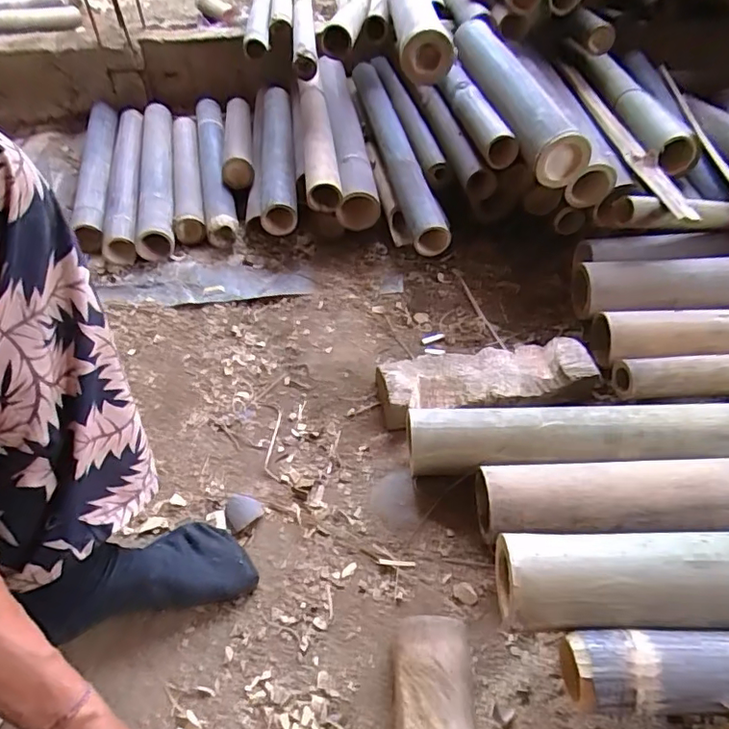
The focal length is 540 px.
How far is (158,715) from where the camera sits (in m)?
0.50

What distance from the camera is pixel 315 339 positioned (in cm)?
84.8

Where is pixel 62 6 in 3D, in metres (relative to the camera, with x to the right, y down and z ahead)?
(-0.862, -1.024, 1.556)

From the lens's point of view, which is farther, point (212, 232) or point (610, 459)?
point (212, 232)

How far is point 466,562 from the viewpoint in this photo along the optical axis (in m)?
0.60

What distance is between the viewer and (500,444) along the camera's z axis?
61.4 centimetres

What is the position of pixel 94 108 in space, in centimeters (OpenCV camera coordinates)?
(-64.2, -61.0, 129.5)

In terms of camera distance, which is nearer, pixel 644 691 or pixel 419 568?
pixel 644 691

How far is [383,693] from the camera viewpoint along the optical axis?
512 millimetres

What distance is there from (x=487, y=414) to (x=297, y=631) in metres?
0.31

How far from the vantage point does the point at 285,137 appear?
106.6 cm

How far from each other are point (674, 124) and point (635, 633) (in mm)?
869

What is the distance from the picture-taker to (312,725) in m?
0.49

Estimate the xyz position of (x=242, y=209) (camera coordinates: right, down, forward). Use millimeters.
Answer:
(-242, -309, 1084)

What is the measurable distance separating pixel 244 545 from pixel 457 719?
0.28 metres

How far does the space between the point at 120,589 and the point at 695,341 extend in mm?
766

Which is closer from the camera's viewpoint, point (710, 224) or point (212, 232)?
point (710, 224)

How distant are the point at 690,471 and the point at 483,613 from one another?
26.7 cm

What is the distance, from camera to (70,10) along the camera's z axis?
156.2 centimetres

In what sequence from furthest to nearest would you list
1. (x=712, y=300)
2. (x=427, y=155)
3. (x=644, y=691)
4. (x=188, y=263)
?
1. (x=427, y=155)
2. (x=188, y=263)
3. (x=712, y=300)
4. (x=644, y=691)

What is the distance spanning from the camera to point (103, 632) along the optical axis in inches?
21.59

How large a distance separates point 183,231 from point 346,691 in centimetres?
80.4

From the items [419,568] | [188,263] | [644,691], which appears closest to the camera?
[644,691]
